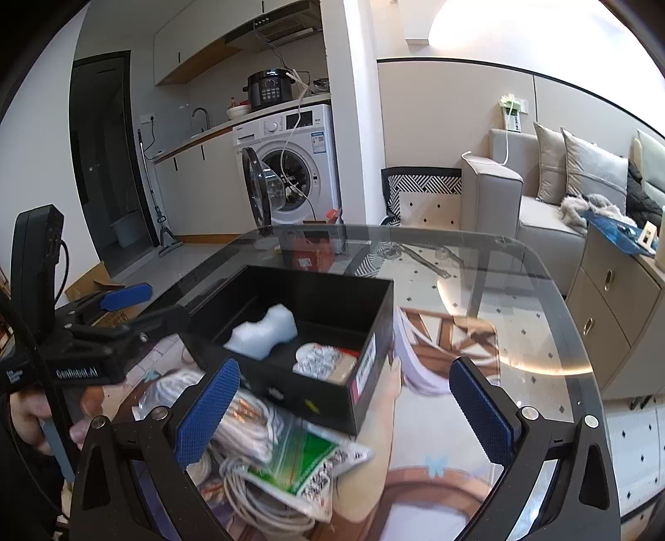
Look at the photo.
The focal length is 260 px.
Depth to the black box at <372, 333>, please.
Estimated at 0.175 m.
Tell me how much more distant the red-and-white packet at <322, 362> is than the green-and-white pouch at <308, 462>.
0.078 m, approximately.
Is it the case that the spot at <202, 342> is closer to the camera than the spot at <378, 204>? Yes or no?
Yes
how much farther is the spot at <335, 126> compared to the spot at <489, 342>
0.811 m, approximately.
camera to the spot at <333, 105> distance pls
0.988 m, roughly.
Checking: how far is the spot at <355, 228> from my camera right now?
Somewhere near 0.567 m.
